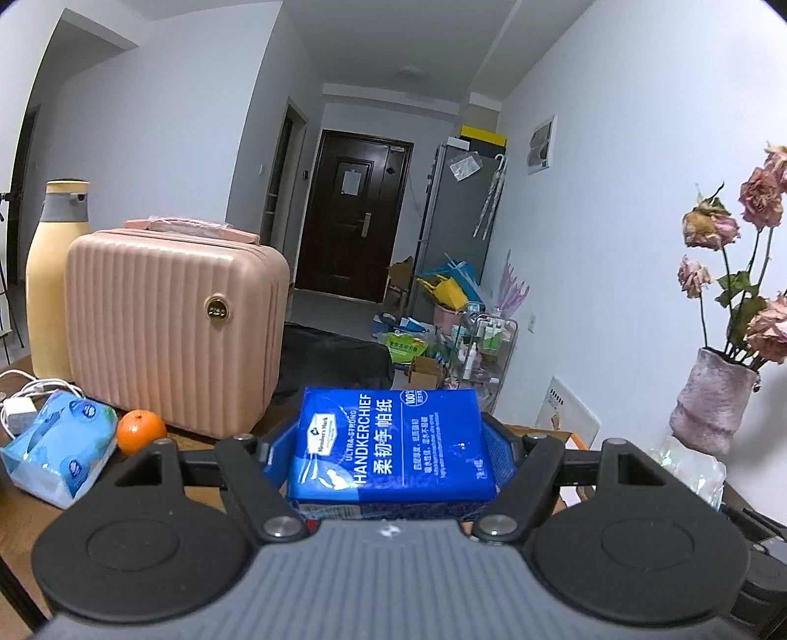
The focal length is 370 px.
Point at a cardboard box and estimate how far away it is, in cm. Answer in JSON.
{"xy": [424, 376], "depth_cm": 209.9}
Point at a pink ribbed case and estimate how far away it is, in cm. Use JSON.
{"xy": [176, 321], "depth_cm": 35.2}
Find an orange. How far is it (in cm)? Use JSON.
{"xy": [140, 427], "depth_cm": 32.1}
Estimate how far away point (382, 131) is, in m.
4.15
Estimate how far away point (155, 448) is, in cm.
8.2
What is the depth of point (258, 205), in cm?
296.2
